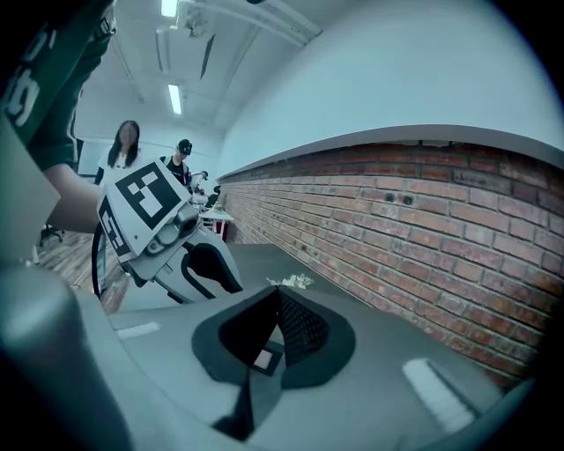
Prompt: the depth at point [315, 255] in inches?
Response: 28.6 in.

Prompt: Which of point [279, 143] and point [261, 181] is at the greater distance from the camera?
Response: Point [261, 181] is more distant.

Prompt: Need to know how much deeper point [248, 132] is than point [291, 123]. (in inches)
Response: Looks like 32.2 in.

